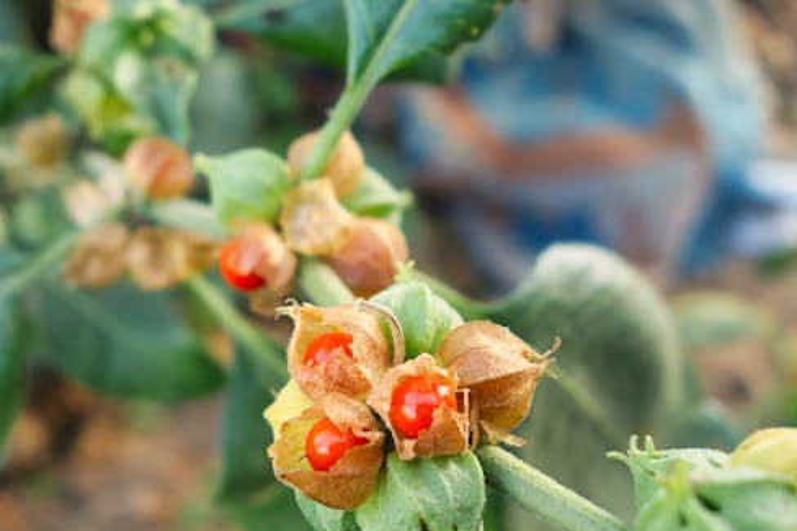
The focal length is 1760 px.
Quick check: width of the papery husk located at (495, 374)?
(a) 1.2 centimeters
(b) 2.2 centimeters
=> (a)
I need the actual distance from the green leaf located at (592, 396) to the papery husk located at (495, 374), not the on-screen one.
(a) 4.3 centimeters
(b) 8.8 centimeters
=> (b)
